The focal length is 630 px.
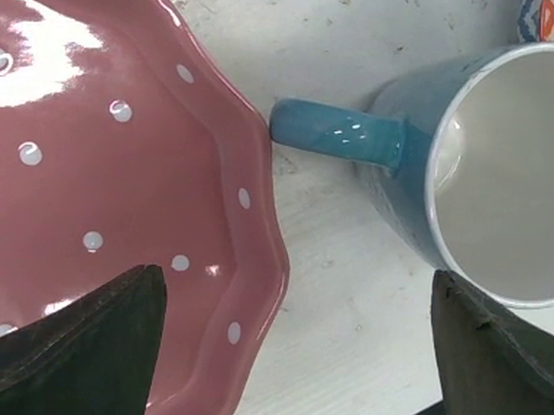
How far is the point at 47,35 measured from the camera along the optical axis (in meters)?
0.193

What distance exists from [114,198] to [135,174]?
10mm

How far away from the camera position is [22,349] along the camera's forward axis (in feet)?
0.310

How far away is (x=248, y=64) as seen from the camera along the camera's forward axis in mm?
261

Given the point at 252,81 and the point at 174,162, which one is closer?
the point at 174,162

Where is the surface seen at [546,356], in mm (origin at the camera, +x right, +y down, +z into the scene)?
(39, 22, 88)

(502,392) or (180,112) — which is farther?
(180,112)

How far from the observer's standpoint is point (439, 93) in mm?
185

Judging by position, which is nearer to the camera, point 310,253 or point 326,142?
point 326,142

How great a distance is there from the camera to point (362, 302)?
295 millimetres

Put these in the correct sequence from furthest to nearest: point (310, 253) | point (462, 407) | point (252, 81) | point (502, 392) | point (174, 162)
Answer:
point (310, 253)
point (252, 81)
point (174, 162)
point (462, 407)
point (502, 392)

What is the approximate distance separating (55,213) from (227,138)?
0.060m

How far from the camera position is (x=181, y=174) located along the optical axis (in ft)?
0.684

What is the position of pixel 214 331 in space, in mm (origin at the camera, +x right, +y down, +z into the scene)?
(-21, 43, 217)

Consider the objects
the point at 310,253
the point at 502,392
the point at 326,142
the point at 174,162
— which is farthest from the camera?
the point at 310,253

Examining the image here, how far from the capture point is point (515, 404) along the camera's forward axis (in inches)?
3.27

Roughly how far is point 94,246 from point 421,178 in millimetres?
108

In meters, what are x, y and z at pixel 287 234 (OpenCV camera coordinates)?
(0.005, 0.012, 0.280)

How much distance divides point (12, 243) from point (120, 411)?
105 mm

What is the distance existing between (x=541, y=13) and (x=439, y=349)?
0.495ft

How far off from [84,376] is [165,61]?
118 mm

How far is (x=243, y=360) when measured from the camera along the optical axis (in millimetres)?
212

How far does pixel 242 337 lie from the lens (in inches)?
8.36
